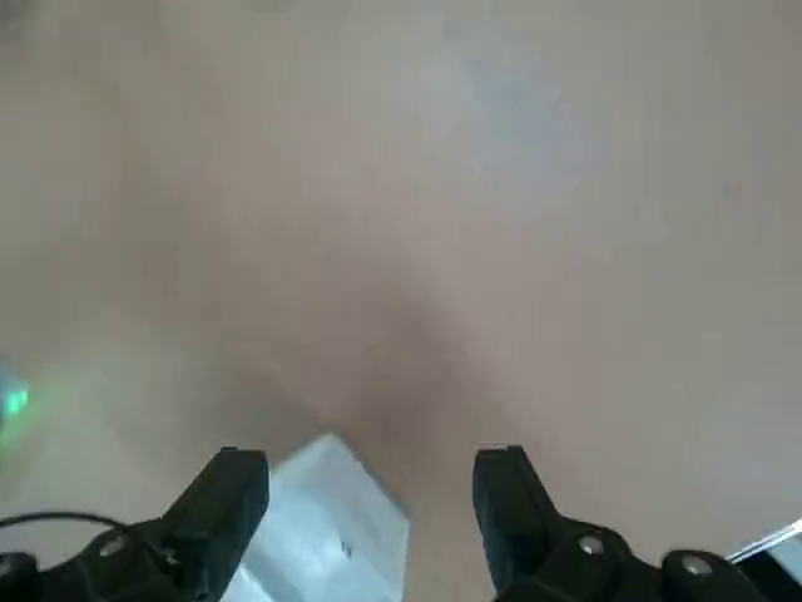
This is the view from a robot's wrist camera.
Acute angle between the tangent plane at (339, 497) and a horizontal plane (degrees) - 86 deg
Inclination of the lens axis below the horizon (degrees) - 78 deg
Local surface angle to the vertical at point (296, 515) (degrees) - 87 deg
